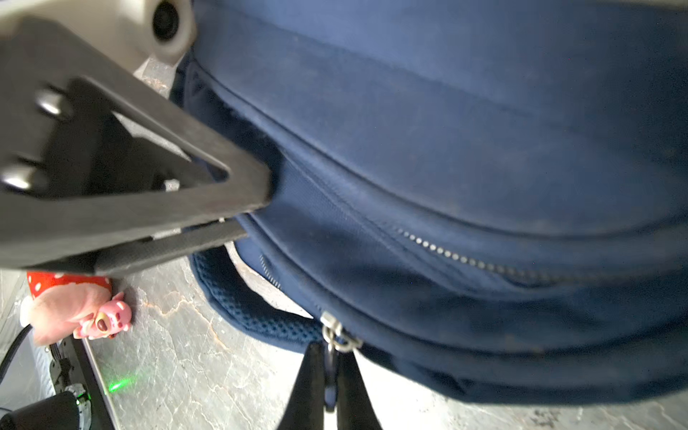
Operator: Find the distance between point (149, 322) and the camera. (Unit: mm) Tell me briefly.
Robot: The picture puts point (149, 322) at a depth of 280 mm.
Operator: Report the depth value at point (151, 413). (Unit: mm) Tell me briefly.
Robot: Point (151, 413) is at a depth of 264 mm.
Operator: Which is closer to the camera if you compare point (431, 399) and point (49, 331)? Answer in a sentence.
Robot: The nearer to the camera, of point (431, 399) and point (49, 331), is point (431, 399).
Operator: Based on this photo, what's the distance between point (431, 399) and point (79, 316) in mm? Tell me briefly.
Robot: From point (431, 399) to point (79, 316) it is 364 mm.
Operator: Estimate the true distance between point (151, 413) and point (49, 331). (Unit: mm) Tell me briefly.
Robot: The distance from point (151, 413) to point (49, 331) is 137 mm.
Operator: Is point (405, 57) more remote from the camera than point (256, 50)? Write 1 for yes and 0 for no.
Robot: 0
